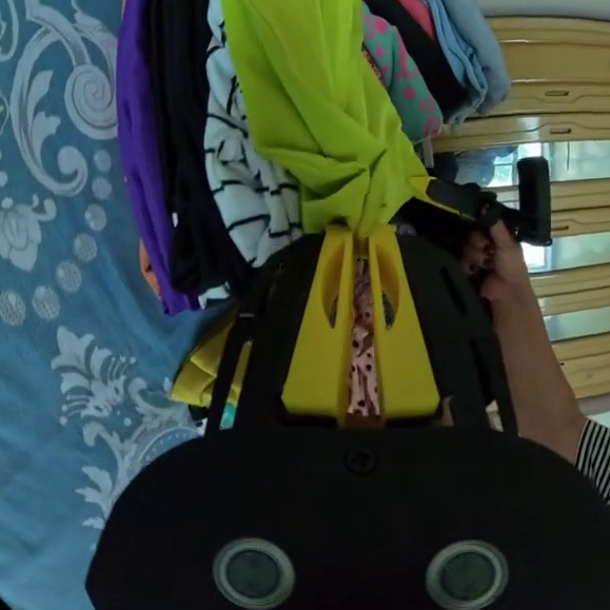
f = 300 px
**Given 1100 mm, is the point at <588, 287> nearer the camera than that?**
No

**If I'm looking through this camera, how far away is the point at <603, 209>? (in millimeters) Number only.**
1105

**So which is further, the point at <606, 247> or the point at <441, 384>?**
point at <606, 247>

